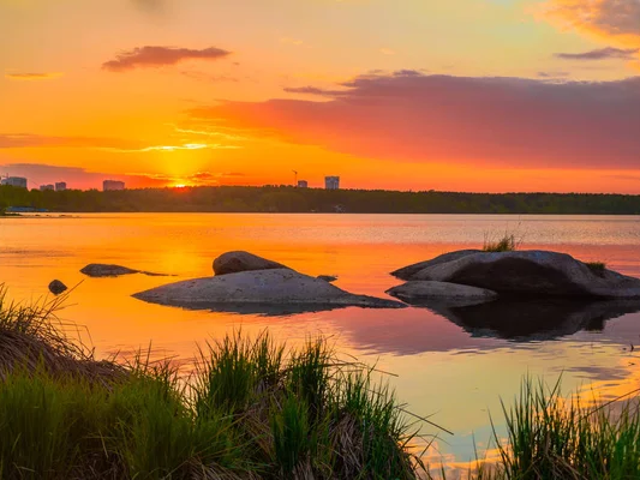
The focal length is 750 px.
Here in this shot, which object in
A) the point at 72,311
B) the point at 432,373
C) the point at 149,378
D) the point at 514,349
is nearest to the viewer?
the point at 149,378

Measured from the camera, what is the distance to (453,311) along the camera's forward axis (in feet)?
59.5

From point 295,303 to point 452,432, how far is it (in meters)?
11.2

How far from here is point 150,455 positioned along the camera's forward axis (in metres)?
5.59

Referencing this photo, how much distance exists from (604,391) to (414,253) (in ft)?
112

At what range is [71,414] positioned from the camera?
615cm

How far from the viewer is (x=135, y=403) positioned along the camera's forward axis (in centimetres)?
624

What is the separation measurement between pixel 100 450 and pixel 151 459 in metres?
0.72

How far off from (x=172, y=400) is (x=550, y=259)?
57.5 ft

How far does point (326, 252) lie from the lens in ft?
146

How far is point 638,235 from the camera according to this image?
76442mm

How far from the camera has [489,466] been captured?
21.4 ft

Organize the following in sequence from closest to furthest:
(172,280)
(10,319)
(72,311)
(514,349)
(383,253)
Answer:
(10,319), (514,349), (72,311), (172,280), (383,253)

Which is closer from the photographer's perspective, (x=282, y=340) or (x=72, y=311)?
(x=282, y=340)

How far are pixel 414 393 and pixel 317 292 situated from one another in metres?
9.99

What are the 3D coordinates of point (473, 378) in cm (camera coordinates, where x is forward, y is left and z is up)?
(1060, -216, -195)

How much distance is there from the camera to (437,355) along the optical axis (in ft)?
40.7

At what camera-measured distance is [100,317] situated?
16.3 metres

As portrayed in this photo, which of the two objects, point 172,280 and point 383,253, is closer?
point 172,280

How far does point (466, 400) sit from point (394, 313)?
8060mm

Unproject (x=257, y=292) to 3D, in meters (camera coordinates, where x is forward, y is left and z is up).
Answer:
(19.34, 1.60, -1.34)

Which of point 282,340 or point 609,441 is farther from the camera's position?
point 282,340

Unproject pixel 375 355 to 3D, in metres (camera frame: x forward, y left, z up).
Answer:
(12.21, -0.89, -1.88)
